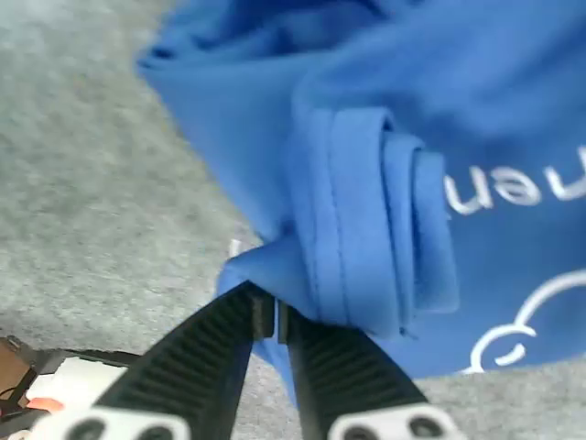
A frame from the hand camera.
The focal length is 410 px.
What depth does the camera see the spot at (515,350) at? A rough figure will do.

15 centimeters

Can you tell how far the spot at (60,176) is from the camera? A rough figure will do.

16 centimeters

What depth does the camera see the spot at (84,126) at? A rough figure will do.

15 centimeters

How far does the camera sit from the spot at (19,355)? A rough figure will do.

24 centimeters

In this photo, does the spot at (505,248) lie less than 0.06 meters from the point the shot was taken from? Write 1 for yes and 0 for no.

0

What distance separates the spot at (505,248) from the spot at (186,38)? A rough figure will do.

12 centimeters

